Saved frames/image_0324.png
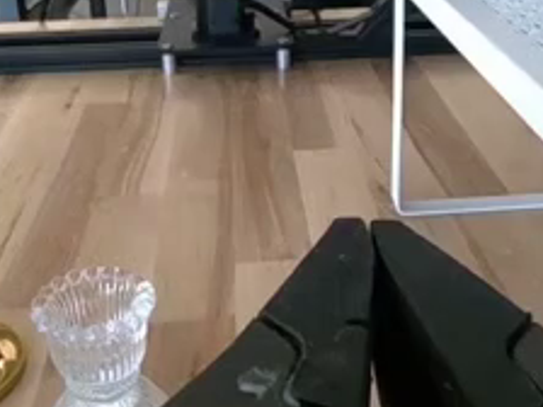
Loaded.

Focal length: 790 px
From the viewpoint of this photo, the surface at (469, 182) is 52.4 centimetres away.
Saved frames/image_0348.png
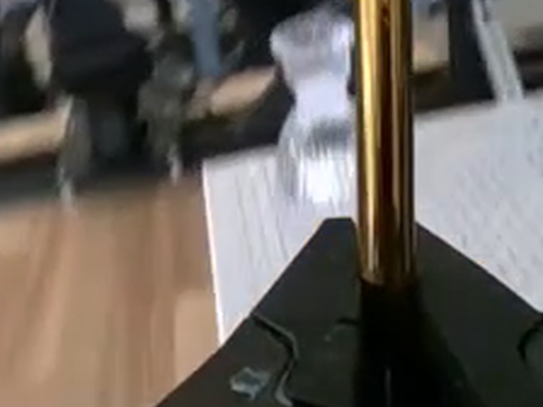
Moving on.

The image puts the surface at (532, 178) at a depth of 40.8 centimetres.
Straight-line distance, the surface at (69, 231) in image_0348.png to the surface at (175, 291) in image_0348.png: 16.7 centimetres.
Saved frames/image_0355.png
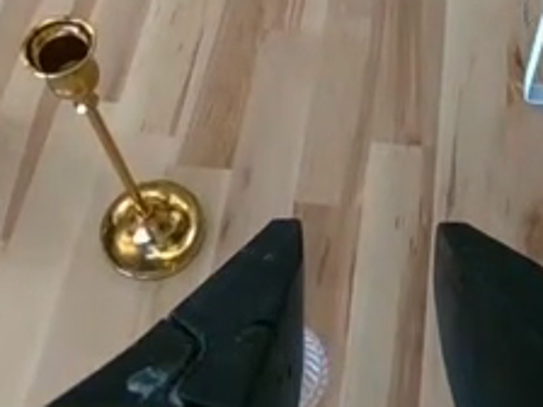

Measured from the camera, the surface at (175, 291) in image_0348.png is 65.9 centimetres away.
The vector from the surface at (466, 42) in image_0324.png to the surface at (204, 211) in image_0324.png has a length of 24.8 centimetres.
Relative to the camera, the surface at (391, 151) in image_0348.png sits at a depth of 8.7 centimetres.
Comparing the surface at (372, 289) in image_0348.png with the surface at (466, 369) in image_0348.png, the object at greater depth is the surface at (372, 289) in image_0348.png.
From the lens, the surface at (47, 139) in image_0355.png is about 55.6 centimetres away.
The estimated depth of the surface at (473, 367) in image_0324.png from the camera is 6.7 centimetres.
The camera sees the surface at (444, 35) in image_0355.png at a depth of 56.6 centimetres.
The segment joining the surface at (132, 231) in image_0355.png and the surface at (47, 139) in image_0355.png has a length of 10.7 centimetres.
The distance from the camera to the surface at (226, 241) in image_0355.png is 50.7 centimetres.
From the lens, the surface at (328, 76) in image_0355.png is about 55.8 centimetres away.
